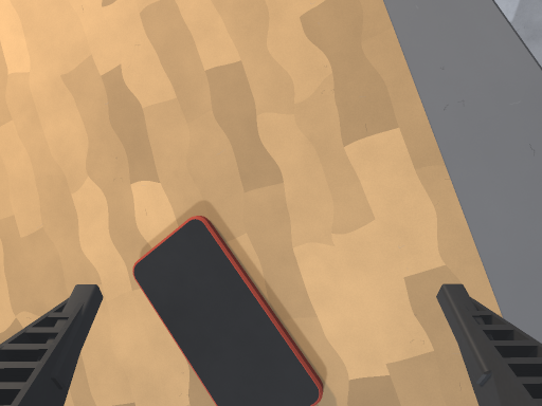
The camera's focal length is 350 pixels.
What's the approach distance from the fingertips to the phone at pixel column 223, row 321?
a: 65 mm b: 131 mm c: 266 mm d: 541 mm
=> a
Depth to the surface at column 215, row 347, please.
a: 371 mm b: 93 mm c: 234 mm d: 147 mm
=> c
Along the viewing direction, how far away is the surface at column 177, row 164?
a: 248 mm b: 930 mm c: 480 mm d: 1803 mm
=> a
